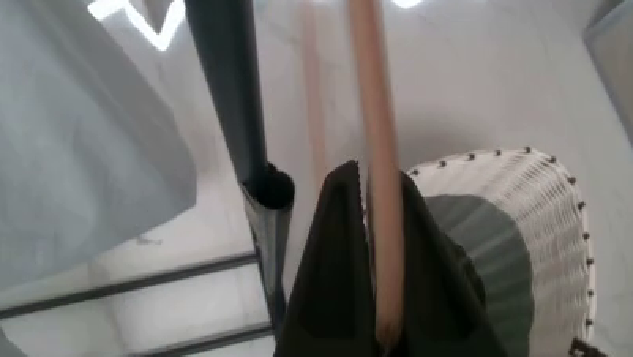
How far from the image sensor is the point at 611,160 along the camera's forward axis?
1142 millimetres

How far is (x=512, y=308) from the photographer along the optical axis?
0.78 meters

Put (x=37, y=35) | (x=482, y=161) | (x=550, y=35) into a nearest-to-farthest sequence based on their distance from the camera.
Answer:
1. (x=37, y=35)
2. (x=482, y=161)
3. (x=550, y=35)

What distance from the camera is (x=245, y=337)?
3.185 feet

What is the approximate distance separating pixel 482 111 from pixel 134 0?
785 millimetres

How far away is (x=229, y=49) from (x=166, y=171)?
1.365 ft

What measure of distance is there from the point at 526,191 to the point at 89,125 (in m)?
0.56

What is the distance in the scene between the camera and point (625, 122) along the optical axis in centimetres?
117.4

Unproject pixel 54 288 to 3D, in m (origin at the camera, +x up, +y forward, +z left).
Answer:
(-0.208, 0.959, 0.497)

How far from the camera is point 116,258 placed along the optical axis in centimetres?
98.5

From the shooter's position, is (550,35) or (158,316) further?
(550,35)

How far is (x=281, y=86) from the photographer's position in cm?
112.1

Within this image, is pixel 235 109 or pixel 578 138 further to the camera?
pixel 578 138

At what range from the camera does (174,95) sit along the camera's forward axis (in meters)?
1.10

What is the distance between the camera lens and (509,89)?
117.7 cm

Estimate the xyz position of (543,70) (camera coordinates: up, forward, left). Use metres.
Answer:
(0.254, 1.199, -0.534)

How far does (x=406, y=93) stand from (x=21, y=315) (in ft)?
2.95

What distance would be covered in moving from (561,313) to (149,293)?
718mm

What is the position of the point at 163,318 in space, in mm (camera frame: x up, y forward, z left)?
(-266, 965, 293)

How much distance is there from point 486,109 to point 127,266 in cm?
83.8

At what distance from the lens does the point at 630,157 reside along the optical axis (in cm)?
115.1

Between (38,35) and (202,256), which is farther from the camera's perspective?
(202,256)

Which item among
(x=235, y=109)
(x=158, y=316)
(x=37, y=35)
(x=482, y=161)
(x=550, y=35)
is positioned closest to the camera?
(x=235, y=109)
